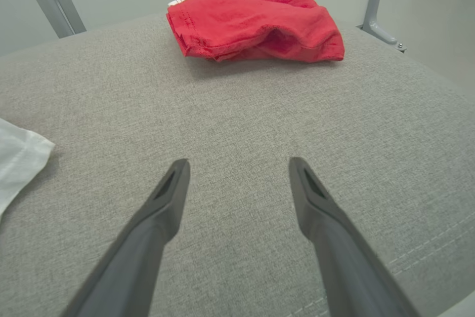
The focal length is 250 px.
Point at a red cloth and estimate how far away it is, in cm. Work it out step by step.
Position in the image: (251, 20)
Opposite edges: (169, 21), (334, 23)
Size in the image = sqrt((334 - 169)**2 + (23 - 21)**2) = 165 px
True size ~ 16.1 cm
Depth = focal length * true size / size in the image = 250 * 16.1 / 165 = 24.4 cm
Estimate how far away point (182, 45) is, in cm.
23.0
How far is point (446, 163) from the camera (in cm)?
17.3
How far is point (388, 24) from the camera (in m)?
1.000
